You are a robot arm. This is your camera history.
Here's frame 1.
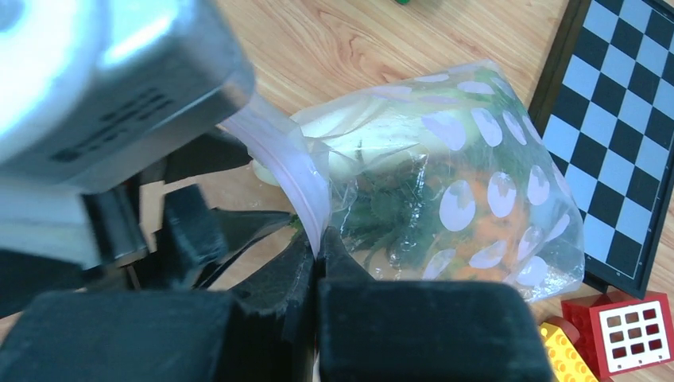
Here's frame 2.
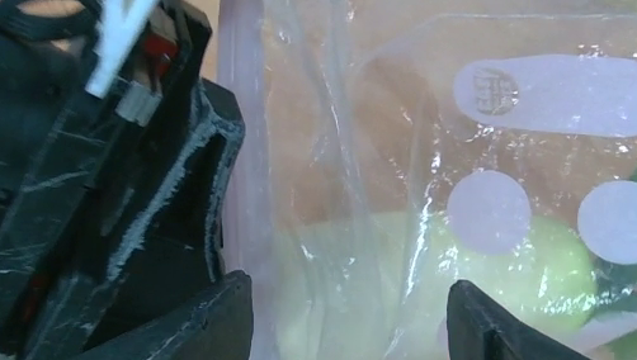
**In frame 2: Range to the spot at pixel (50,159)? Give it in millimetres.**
Approx. 125 millimetres

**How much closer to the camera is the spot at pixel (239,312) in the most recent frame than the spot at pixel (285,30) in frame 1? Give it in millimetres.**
182 millimetres

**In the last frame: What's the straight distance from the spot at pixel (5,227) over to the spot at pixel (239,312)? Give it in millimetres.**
Approx. 56 millimetres

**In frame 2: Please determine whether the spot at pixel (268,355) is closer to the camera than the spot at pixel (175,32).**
Nope

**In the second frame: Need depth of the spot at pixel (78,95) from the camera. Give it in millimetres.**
Approx. 122 millimetres

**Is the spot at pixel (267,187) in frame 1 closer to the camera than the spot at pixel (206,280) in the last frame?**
Nope

